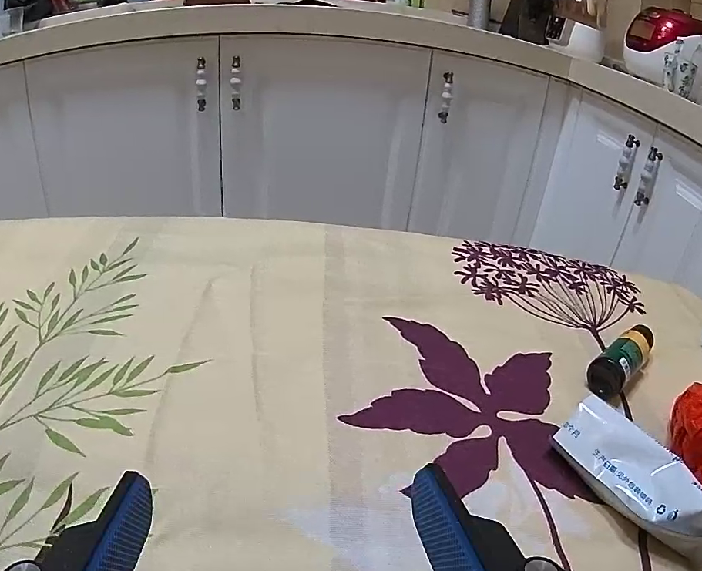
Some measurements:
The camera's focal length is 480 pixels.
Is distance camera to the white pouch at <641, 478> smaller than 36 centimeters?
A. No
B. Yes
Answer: B. Yes
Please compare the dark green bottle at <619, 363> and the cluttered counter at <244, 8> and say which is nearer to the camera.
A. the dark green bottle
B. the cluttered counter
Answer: A. the dark green bottle
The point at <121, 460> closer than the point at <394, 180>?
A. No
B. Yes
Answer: B. Yes
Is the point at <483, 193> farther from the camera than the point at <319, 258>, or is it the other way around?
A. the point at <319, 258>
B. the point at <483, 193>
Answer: B. the point at <483, 193>
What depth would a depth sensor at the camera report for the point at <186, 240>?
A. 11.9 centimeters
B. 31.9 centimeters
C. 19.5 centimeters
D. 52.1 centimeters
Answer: B. 31.9 centimeters
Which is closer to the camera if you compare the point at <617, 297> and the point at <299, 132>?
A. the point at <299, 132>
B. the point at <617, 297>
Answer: B. the point at <617, 297>
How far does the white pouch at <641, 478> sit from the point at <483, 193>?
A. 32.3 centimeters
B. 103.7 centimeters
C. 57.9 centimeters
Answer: B. 103.7 centimeters
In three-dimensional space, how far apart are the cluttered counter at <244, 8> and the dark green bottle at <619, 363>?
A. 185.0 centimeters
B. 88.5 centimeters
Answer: B. 88.5 centimeters
